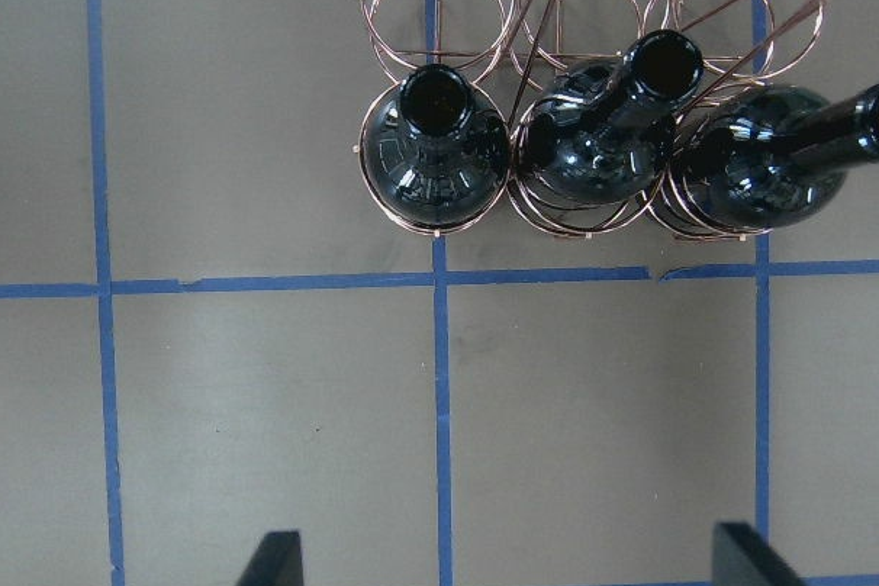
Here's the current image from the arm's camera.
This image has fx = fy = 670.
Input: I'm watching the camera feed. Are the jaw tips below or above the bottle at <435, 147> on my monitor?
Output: below
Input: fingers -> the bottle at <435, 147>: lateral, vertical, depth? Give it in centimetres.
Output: 1.9 centimetres to the left / 10.4 centimetres up / 9.5 centimetres forward
